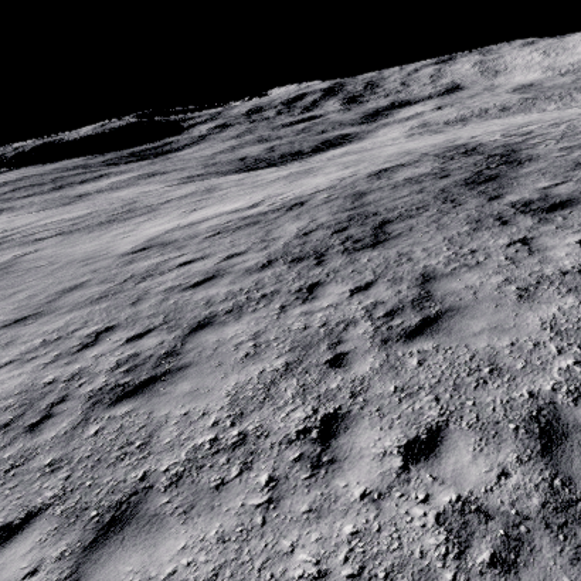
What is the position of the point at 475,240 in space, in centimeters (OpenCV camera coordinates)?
(378, -103, 897)

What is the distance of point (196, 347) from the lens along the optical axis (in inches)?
292

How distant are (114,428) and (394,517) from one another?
3.77 m

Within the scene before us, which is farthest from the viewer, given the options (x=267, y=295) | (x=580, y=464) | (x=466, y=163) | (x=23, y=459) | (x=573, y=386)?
(x=466, y=163)

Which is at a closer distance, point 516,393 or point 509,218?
point 516,393

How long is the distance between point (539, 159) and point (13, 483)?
1641 centimetres

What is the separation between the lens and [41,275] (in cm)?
1449

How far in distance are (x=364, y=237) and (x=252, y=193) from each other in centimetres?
1123

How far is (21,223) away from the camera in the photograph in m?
28.6

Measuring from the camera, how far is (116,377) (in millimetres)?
7121

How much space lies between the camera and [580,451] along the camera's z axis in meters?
3.71

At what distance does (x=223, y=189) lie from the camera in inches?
994

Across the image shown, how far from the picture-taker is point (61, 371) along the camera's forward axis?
25.6 ft

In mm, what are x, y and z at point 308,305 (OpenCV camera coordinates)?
(333, 259, 7927)

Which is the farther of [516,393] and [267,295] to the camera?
[267,295]

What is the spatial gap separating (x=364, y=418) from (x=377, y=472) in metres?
0.78

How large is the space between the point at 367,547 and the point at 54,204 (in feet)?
286

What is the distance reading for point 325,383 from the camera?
5601 millimetres

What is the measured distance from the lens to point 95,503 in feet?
15.3

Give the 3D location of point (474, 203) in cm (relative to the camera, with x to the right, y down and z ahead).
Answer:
(480, -227, 1147)

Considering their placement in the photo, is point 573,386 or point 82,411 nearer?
point 573,386

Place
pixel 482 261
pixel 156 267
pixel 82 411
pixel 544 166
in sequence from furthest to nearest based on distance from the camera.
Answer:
pixel 544 166 → pixel 156 267 → pixel 482 261 → pixel 82 411

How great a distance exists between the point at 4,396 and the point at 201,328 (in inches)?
123
